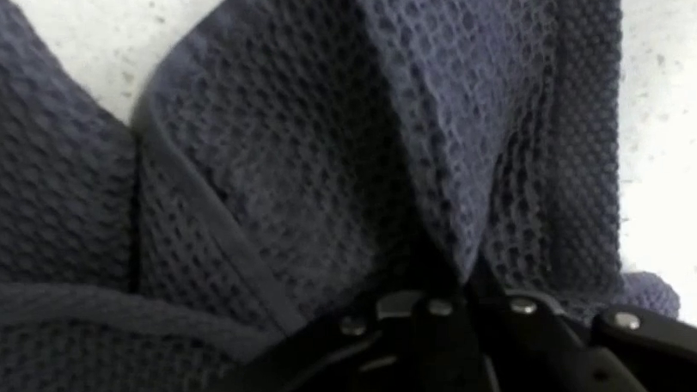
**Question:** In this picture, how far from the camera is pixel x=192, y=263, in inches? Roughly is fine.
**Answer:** 6 inches

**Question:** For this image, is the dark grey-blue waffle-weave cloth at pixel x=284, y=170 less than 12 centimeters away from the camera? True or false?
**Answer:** False

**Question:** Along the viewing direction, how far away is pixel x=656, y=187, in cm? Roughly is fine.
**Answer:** 19 centimeters

